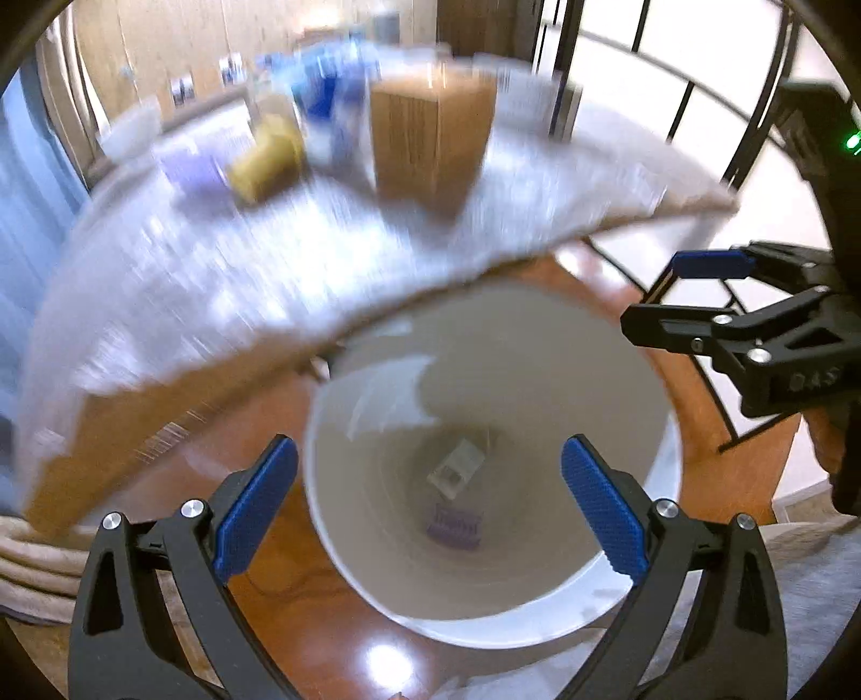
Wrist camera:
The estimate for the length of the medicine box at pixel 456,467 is 0.075 m.
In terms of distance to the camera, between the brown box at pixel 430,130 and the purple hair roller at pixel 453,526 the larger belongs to the purple hair roller.
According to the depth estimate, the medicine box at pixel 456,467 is 0.396 m from the camera.
